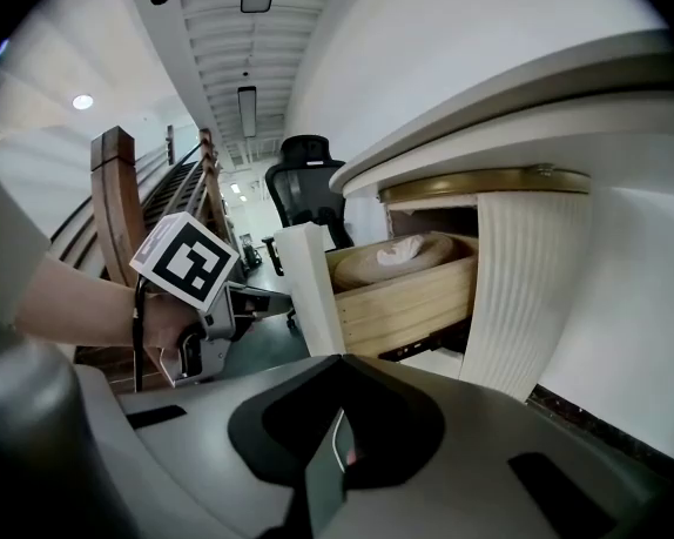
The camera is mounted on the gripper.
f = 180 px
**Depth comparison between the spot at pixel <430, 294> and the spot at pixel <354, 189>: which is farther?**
The spot at pixel <354, 189>

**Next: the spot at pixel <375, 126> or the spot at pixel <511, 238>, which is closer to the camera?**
The spot at pixel <511, 238>

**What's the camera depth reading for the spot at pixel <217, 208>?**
~2.184 m

